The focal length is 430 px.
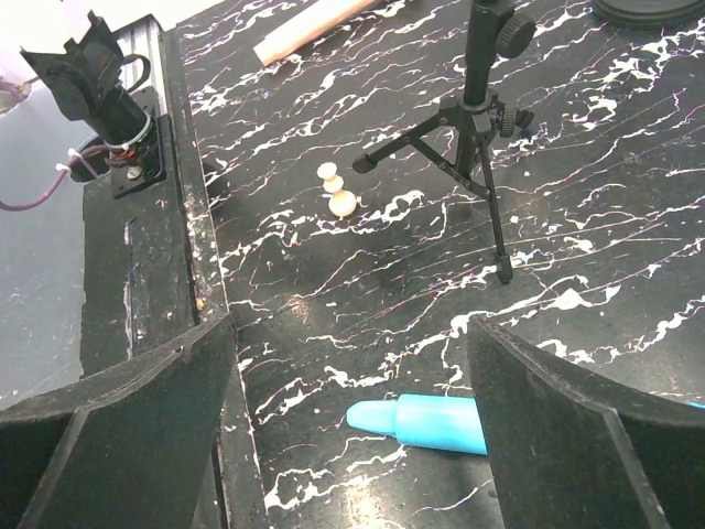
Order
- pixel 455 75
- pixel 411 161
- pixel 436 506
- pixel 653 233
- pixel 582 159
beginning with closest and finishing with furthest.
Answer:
pixel 436 506, pixel 653 233, pixel 582 159, pixel 411 161, pixel 455 75

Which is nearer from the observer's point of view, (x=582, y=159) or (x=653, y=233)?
(x=653, y=233)

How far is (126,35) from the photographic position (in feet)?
2.390

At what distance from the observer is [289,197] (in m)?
0.436

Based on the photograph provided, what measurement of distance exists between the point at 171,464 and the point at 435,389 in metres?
0.233

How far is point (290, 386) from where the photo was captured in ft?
1.103

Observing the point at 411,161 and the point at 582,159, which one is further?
the point at 411,161

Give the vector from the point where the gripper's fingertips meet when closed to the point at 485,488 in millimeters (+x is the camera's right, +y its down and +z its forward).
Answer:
(84, 117, 117)

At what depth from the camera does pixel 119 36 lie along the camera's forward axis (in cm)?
73.4

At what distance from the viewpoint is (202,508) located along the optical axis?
0.310m

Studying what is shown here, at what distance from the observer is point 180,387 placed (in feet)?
0.334

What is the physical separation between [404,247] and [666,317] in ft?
0.632

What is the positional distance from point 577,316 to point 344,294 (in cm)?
17.7

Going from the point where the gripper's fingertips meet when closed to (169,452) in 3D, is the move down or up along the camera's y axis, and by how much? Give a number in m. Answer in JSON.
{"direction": "down", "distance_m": 0.021}

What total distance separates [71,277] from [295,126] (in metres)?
0.298

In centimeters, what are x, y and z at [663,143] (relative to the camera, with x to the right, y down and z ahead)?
(25.5, -10.3, 35.0)

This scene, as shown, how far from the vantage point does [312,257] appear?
0.391 metres

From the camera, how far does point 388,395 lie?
31.2 centimetres

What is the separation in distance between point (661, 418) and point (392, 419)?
228 millimetres

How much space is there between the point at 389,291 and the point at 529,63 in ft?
0.936

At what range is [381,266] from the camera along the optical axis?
0.367 meters

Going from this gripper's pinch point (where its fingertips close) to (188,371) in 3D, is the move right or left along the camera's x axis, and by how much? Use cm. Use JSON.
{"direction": "left", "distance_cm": 3.9}

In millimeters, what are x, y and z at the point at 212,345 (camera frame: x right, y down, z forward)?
(-41, 22, 125)

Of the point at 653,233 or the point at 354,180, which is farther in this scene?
the point at 354,180

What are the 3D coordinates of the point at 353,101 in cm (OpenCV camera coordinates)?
(0.0, -18.6, 48.2)

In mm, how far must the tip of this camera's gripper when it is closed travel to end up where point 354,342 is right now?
194

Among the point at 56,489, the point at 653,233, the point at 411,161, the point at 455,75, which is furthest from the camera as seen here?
the point at 455,75
